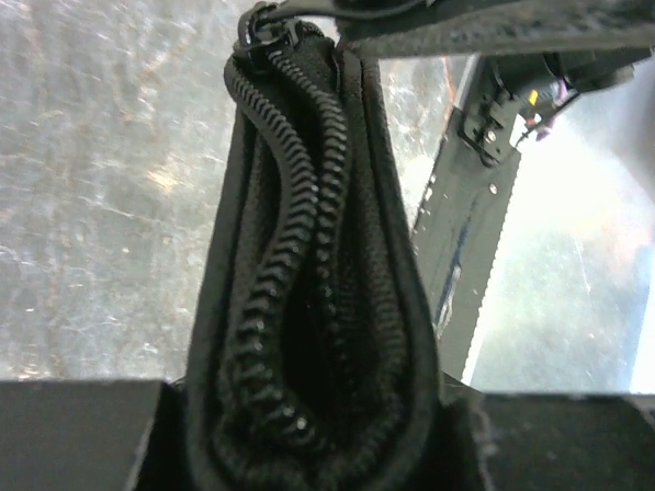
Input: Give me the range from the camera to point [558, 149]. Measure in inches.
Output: 20.8
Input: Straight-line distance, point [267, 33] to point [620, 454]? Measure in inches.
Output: 3.6
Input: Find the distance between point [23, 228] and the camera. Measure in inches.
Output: 9.9
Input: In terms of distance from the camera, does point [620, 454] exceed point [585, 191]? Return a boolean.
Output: False
